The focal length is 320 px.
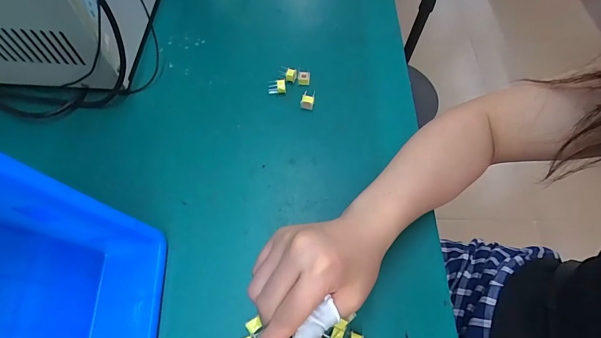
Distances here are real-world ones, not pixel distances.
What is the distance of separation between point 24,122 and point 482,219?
1.281 meters

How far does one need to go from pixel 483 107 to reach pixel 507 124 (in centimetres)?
3.8

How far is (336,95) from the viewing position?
2.165ft

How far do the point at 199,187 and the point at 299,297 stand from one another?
0.209 metres

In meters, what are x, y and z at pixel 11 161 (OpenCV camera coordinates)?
(-0.174, -0.004, 0.194)

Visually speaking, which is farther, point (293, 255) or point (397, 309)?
point (397, 309)

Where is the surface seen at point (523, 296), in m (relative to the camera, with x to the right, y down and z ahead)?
(0.265, 0.153, 0.384)

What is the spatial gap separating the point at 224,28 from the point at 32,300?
422 millimetres

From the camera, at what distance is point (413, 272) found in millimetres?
323

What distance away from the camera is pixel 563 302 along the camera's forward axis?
0.363 meters

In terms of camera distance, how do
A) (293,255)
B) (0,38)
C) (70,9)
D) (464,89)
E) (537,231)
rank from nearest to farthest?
(293,255)
(70,9)
(0,38)
(537,231)
(464,89)

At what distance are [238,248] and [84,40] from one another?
0.934ft

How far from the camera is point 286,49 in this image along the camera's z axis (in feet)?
1.832

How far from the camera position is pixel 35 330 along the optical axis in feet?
0.801

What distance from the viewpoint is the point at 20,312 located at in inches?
9.36

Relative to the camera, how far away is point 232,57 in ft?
1.538

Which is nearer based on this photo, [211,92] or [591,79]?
[591,79]

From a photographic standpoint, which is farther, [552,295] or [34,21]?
[552,295]

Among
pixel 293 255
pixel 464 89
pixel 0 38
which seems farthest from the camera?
pixel 464 89

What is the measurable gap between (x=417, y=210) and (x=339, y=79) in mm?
380

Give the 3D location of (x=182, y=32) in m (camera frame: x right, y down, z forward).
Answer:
(-0.180, -0.210, 0.493)

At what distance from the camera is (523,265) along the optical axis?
1.397 feet

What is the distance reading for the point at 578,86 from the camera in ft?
0.883
